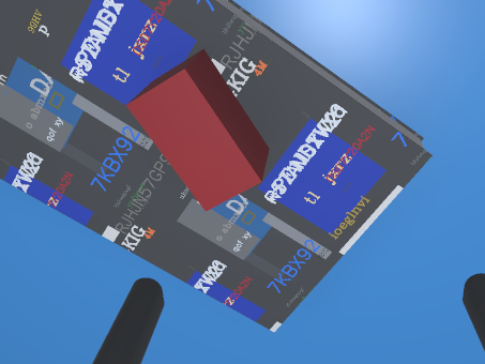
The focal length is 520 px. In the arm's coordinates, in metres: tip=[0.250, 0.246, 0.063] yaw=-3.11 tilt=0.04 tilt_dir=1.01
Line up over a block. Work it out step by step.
Block: pixel (202, 130)
Where the gripper would land: (315, 112)
Error right in the image ≈ -0.048 m
Error up in the image ≈ 0.006 m, ignoring height (the point only appears below the landing spot because of the viewpoint)
Image right, in the arm's axes = (cos(yaw), sin(yaw)) = (cos(-3.11), sin(-3.11)) = (-1.000, -0.032)
Image up, in the arm's axes = (-sin(yaw), cos(yaw)) = (0.032, -1.000)
Move = error right × image right + error up × image up = -0.048 × (-1.000, -0.032) + 0.006 × (0.032, -1.000) = (0.048, -0.004) m
Target = tip + move = (0.250, 0.246) + (0.048, -0.004) = (0.298, 0.242) m
Distance to move = √(0.048² + (-0.004)²) = 0.048 m
Lined up already (within 0.02 m)? 0.048 ≥ 0.02, so no
